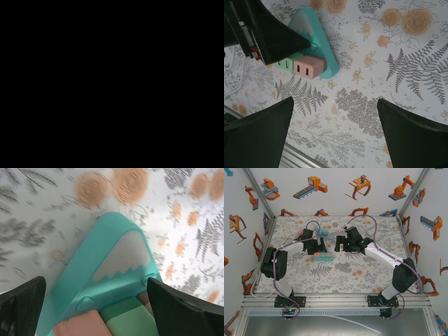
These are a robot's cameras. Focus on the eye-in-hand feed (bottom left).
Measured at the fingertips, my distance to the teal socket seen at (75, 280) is twenty-three millimetres.
